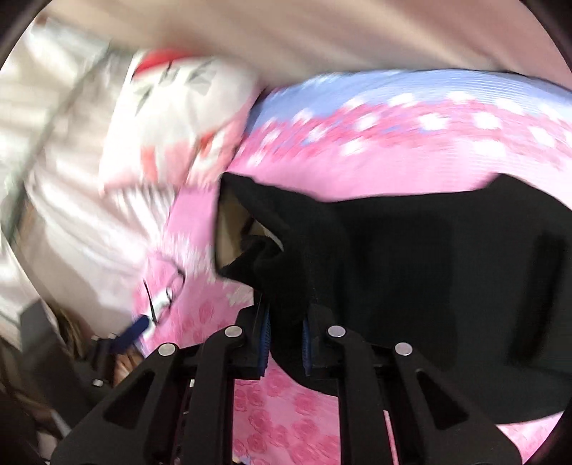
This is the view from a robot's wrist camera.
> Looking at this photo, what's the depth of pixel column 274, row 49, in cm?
34.8
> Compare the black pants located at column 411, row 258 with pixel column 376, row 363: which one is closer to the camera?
pixel column 376, row 363
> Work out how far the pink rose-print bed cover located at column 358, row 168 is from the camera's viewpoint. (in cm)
28.7
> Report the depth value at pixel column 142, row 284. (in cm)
51.5
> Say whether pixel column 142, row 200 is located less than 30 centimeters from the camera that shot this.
No
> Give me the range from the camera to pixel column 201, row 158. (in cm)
44.0
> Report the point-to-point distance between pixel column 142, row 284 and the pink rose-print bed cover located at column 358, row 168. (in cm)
59.8
